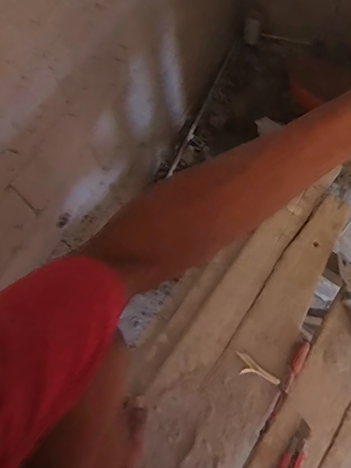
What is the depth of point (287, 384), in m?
0.683
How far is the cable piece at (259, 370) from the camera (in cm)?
69.0
